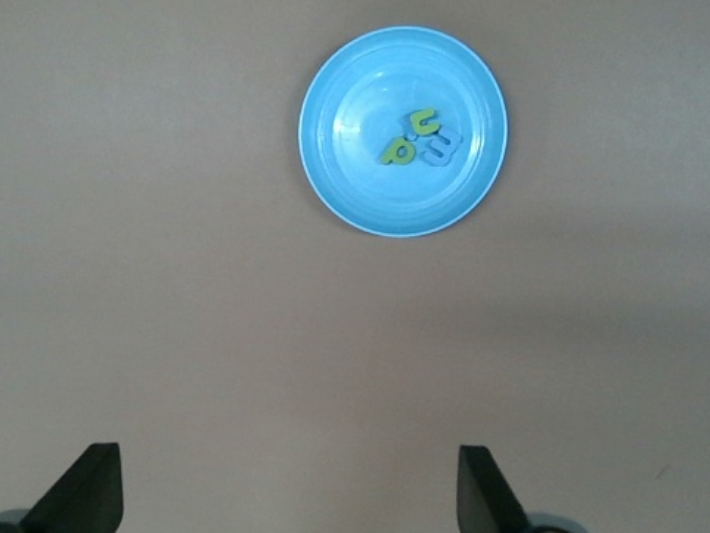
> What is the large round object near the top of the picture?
A blue plate
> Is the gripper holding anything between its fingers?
No, nothing.
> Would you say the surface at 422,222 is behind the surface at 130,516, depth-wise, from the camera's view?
No.
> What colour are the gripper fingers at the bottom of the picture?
The gripper fingers are black.
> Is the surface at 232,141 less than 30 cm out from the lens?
No.
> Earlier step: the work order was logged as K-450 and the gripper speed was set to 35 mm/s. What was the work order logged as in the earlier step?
K-450
